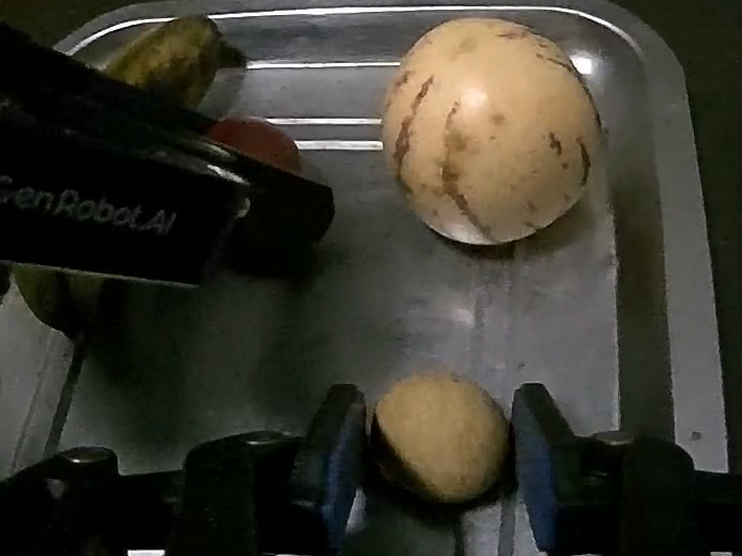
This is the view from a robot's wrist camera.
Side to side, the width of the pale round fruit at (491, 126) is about 4.7 centimetres.
